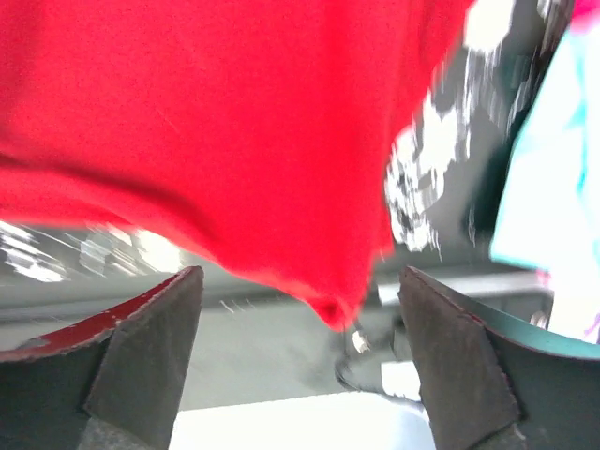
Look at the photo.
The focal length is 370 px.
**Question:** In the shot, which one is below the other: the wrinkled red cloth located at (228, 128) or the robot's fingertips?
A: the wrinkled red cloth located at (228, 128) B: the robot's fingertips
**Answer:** B

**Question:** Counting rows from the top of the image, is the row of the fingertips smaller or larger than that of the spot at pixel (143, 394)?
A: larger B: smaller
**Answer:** B

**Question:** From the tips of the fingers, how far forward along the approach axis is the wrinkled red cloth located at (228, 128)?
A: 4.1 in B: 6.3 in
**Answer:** B

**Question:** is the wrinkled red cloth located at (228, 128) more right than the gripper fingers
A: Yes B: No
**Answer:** B

